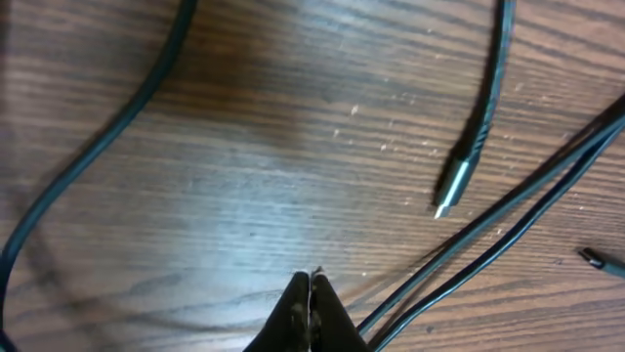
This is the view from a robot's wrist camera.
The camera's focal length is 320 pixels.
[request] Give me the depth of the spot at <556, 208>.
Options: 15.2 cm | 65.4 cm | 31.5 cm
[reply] 15.2 cm
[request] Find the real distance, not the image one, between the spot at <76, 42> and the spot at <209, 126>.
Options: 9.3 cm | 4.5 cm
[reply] 4.5 cm
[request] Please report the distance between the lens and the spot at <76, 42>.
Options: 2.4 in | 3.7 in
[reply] 3.7 in
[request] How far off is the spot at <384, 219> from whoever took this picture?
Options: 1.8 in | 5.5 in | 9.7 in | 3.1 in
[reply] 5.5 in
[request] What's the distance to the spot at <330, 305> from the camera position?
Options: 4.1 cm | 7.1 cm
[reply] 7.1 cm
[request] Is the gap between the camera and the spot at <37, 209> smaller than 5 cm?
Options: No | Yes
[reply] No
